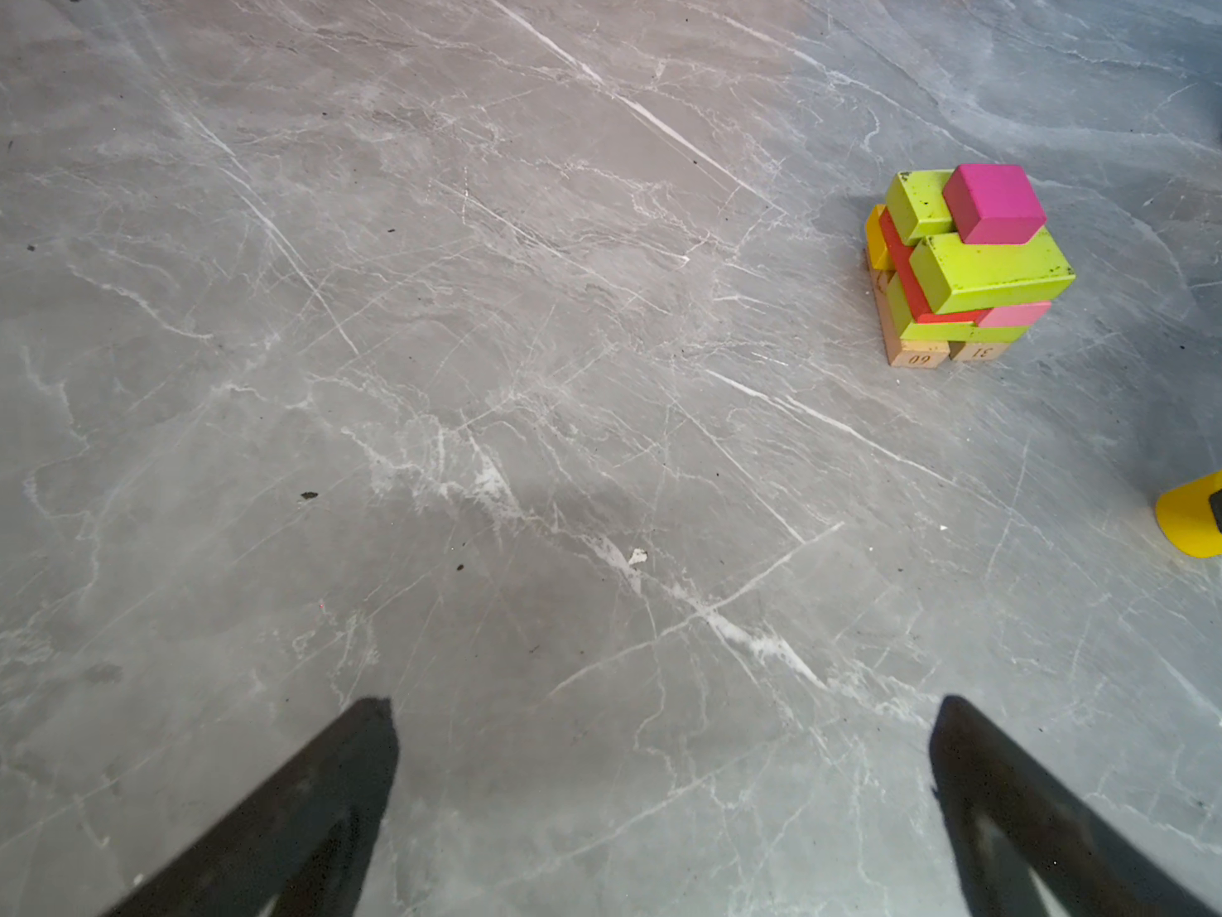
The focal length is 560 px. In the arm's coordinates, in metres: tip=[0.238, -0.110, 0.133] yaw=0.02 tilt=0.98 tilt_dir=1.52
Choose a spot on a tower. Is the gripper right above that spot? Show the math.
Tower: pixel (967, 268)
Spot straight below the gripper: (622, 739)
Offset right in the picture ≈ 0.138 m
Offset up in the picture ≈ 0.162 m
Picture right, in the arm's axes = (cos(yaw), sin(yaw)) = (cos(0.02), sin(0.02)) = (1.000, 0.020)
Picture up, in the arm's axes = (-sin(yaw), cos(yaw)) = (-0.020, 1.000)
Move = offset right × picture right + offset up × picture up = 0.138 × (1.000, 0.020) + 0.162 × (-0.020, 1.000) = (0.135, 0.165) m
Target = tip + move = (0.238, -0.110) + (0.135, 0.165) = (0.373, 0.055) m
Distance to move = √(0.135² + 0.165²) = 0.213 m
Lined up (within 0.02 m)? 0.213 ≥ 0.02, so no
